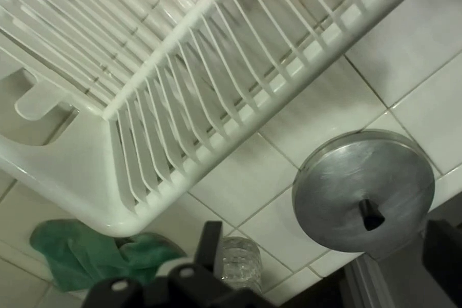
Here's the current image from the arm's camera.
1. From the viewpoint of someone looking back toward the camera, is the green cloth at (87, 259) on their right or left?
right
2. In a 1x2 grid whose cells are indexed by increasing x, which cell contains the green cloth at (87, 259), column 0 or column 1?
column 0
